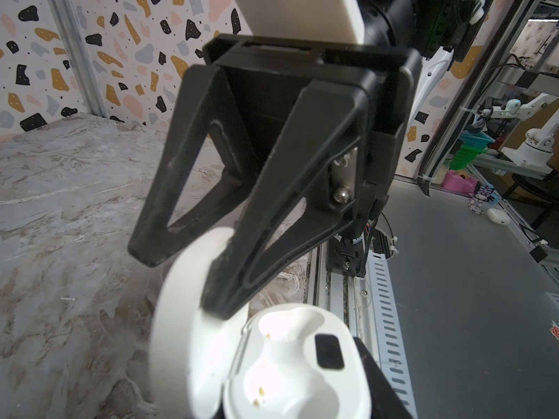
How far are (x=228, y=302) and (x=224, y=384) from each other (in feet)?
0.07

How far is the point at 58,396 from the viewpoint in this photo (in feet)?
0.81

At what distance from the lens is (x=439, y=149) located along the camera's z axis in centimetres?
63.5

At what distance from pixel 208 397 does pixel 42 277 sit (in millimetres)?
418

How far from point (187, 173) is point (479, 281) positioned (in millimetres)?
582

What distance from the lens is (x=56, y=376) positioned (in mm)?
259

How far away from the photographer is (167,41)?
0.65 m

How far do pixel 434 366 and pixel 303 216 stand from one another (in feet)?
1.15

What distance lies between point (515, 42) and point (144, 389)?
87.5cm

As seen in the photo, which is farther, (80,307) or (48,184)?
(48,184)

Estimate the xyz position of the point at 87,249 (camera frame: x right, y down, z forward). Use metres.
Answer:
(-0.296, 0.059, 0.385)

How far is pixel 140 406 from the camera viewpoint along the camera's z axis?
0.25 m

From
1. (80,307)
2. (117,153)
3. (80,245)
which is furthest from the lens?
(117,153)

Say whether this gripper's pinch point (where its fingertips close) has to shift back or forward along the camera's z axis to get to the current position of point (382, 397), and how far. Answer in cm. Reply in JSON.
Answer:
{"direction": "back", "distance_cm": 3.2}

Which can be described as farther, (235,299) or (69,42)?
(69,42)

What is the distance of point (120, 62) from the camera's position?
2.302ft

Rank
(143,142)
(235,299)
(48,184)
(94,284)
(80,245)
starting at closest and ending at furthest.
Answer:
1. (235,299)
2. (94,284)
3. (80,245)
4. (48,184)
5. (143,142)

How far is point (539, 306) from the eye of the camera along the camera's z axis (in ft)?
1.35

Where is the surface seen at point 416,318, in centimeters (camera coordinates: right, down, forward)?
(22.5, 16.7, 36.1)

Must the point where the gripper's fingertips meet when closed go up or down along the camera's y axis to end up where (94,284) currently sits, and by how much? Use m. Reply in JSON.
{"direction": "down", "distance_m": 0.043}

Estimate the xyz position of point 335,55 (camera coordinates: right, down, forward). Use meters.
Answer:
(0.023, -0.057, 0.095)

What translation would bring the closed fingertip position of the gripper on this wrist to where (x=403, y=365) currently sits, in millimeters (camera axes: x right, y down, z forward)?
(167, 148, 213)

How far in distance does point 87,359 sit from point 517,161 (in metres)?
1.50

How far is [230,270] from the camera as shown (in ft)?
0.24

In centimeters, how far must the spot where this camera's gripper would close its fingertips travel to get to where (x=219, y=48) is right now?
13.8

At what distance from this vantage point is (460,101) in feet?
1.91

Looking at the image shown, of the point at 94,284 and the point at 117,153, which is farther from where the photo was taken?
the point at 117,153
